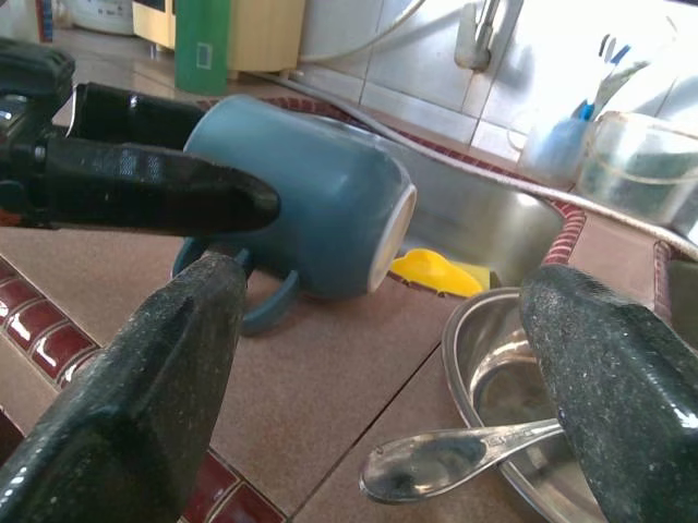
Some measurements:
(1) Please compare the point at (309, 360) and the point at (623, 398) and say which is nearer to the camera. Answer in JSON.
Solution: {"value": "point at (623, 398)"}
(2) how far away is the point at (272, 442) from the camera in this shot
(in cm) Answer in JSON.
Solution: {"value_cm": 14.7}
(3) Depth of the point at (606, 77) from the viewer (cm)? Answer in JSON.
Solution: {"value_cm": 44.8}
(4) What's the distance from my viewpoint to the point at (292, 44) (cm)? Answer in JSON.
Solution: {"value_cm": 67.4}
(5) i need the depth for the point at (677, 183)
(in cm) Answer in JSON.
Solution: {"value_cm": 41.9}
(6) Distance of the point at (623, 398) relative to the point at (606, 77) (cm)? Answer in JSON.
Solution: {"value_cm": 48.5}
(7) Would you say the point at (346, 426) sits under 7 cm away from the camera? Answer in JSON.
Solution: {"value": false}
